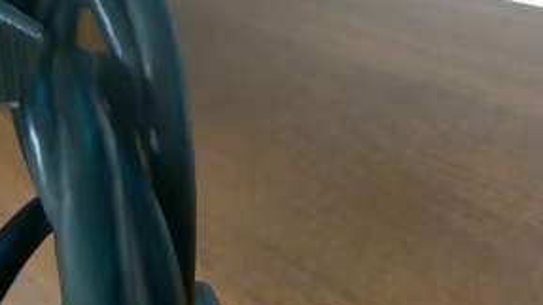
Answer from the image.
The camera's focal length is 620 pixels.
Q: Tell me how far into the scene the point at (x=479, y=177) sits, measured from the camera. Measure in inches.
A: The camera is 20.7 inches from the point at (x=479, y=177).
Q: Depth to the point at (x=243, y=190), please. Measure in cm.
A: 56.4 centimetres.
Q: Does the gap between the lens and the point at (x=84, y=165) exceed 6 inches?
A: no
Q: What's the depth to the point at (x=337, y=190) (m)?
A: 0.545 metres from the camera.
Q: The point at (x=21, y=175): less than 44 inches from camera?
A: yes
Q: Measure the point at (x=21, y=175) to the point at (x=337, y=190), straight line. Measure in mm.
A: Looks like 337 millimetres.
